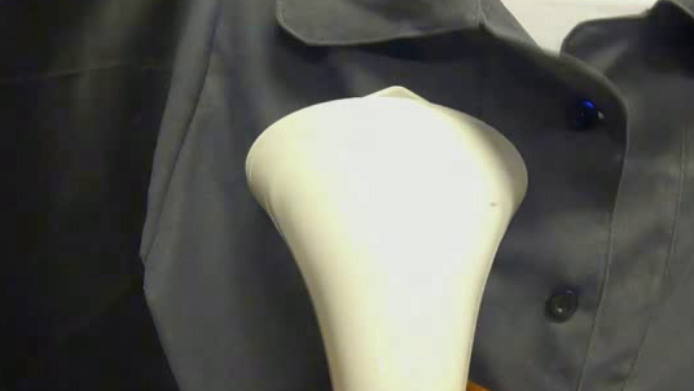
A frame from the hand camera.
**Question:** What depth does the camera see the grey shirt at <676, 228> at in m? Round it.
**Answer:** Roughly 0.16m from the viewpoint.

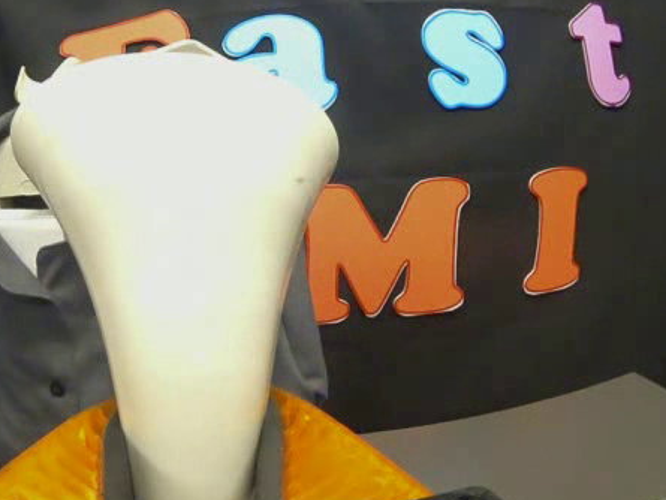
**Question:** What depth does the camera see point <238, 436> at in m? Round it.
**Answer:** Roughly 0.12m from the viewpoint.

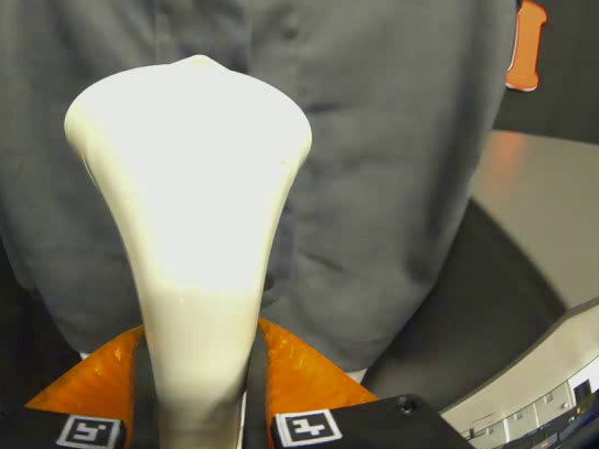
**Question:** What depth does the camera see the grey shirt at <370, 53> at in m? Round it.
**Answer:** Roughly 0.26m from the viewpoint.

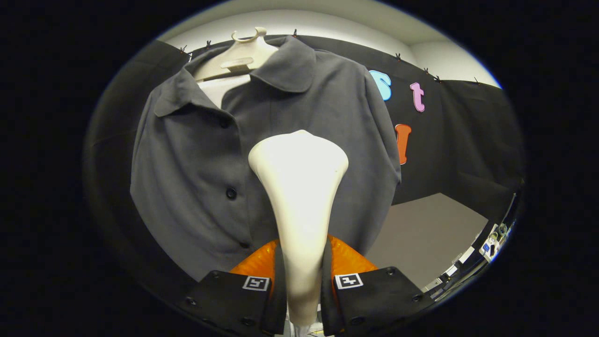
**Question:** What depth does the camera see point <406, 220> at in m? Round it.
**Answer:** Roughly 0.35m from the viewpoint.

